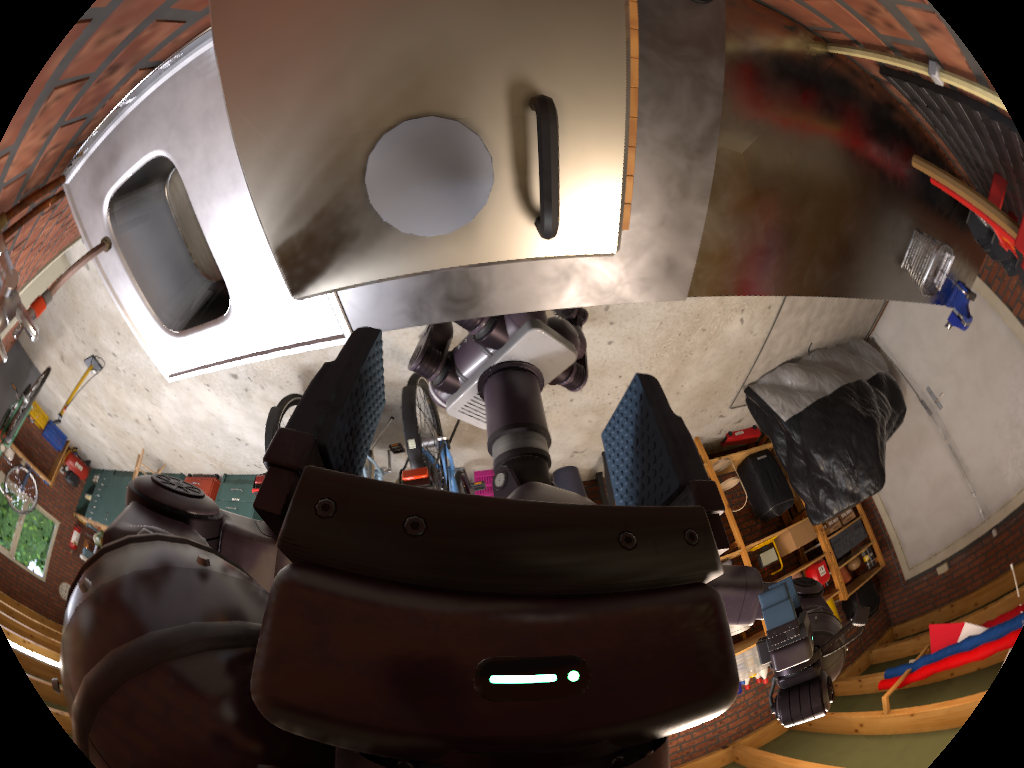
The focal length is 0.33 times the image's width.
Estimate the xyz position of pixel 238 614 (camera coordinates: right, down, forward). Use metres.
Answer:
(-0.083, 0.070, 0.062)

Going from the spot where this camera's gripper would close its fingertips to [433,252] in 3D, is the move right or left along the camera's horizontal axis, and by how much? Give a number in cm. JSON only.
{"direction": "left", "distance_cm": 4.4}

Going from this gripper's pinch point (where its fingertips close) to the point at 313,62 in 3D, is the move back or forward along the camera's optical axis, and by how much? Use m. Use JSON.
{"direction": "back", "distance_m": 0.038}

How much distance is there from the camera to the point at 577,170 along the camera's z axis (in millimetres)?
159

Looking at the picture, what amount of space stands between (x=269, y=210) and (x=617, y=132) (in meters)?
0.202

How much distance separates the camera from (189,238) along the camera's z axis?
0.398 meters

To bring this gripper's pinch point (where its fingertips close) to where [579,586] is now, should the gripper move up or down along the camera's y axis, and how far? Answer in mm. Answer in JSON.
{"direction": "down", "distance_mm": 36}

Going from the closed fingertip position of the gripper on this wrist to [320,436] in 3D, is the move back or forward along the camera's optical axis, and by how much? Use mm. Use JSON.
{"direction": "back", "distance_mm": 57}

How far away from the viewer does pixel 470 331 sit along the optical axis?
3.016 ft

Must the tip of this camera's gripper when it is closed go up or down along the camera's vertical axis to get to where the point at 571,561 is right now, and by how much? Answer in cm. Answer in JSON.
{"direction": "down", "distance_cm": 3.2}

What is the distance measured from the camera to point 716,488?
0.281 feet

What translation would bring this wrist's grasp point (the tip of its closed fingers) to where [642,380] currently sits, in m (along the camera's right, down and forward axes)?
(0.052, -0.003, -0.009)

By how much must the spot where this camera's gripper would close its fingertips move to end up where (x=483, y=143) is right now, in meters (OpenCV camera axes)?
(-0.012, -0.123, 0.011)

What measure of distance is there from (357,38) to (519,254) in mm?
158

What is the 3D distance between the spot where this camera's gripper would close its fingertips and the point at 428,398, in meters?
1.712

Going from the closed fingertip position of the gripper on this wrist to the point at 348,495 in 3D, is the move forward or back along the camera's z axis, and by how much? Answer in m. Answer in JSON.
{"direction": "back", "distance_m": 0.073}

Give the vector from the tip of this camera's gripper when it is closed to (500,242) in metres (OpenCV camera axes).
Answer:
(-0.004, -0.085, 0.057)

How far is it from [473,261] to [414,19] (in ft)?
0.480

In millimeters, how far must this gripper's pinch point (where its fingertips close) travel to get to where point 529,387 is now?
770

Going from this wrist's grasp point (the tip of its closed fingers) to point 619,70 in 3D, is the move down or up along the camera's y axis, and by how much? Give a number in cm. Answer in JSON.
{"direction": "up", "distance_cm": 16.3}
